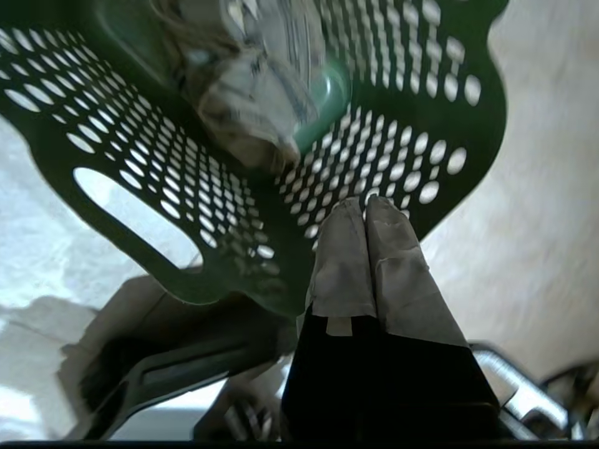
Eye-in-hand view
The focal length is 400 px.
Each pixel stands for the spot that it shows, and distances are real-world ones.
As the crow flies, the point at 170,341 to the point at 120,207 is 24 cm.
The depth of the point at 120,207 is 59 cm.
Relative to the camera, the point at 76,412 sits at a depth of 68 cm.
